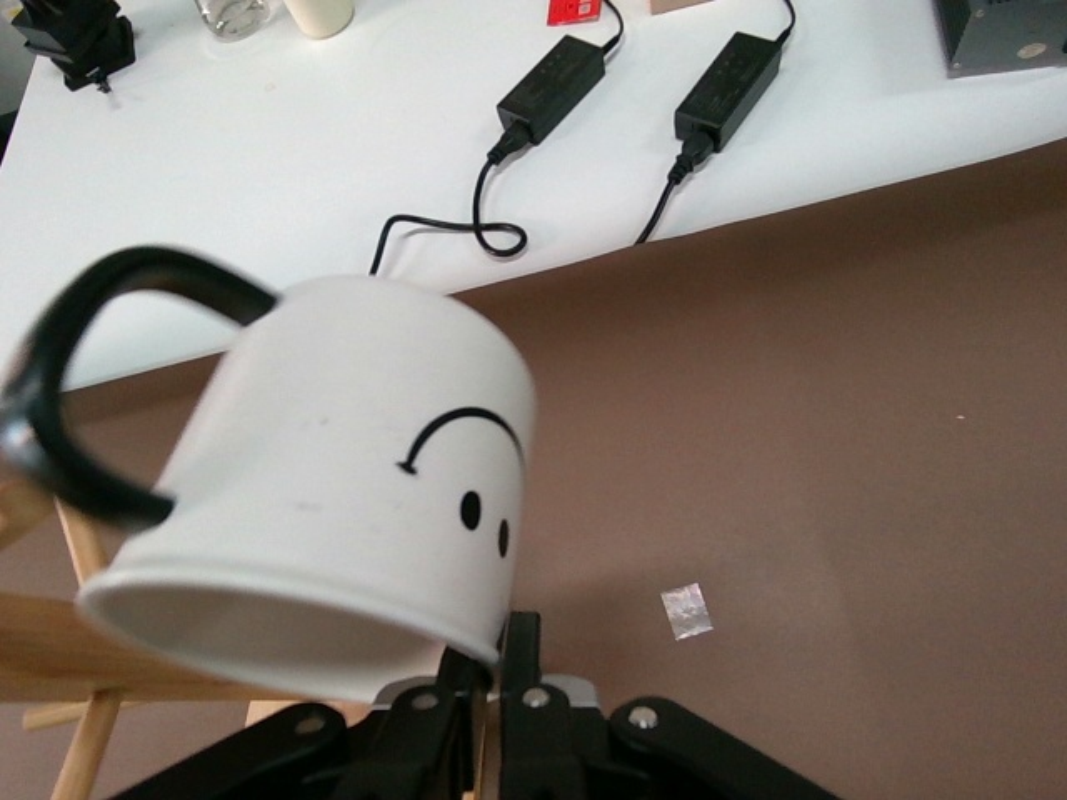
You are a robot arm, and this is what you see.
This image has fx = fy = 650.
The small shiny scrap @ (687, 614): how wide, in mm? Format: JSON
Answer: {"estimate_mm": 25}
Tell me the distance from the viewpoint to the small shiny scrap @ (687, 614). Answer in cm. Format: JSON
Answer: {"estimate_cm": 40}
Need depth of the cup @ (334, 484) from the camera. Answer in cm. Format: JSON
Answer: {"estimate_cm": 13}
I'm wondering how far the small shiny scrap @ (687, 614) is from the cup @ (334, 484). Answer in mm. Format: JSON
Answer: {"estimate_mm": 326}
